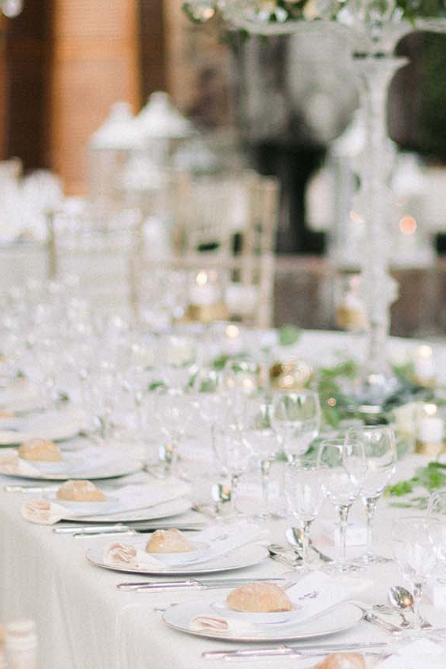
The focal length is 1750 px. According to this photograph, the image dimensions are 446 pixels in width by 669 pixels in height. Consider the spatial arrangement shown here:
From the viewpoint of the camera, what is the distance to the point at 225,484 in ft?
9.81

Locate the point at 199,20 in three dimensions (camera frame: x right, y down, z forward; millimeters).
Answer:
(-57, -773, 4295)

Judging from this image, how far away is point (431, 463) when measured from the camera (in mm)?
3177

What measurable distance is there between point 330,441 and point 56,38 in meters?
9.23

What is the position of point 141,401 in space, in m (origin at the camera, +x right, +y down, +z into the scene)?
(-0.16, 0.14, 3.58)

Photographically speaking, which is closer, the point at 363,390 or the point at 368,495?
the point at 368,495

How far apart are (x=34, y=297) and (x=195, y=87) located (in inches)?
303

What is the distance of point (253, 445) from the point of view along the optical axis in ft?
9.50

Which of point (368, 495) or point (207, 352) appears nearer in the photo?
point (368, 495)

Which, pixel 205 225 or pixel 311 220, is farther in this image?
pixel 311 220

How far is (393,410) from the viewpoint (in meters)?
3.84

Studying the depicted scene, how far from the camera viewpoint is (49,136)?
38.1 feet

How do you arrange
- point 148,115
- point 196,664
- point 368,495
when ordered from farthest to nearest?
point 148,115 > point 368,495 > point 196,664

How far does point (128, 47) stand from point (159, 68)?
26 cm

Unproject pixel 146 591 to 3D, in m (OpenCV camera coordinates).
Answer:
(-0.11, 0.37, 2.53)

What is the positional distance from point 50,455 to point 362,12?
1377 mm

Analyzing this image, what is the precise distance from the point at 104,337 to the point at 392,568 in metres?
1.61

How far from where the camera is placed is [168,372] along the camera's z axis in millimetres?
3751

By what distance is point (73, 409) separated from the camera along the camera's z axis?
3.78m

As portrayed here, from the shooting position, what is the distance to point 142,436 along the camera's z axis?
352 centimetres

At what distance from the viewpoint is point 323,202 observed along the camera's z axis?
36.6 feet

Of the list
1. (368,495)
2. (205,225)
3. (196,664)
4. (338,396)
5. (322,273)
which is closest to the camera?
(196,664)

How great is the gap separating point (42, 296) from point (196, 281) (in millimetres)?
427
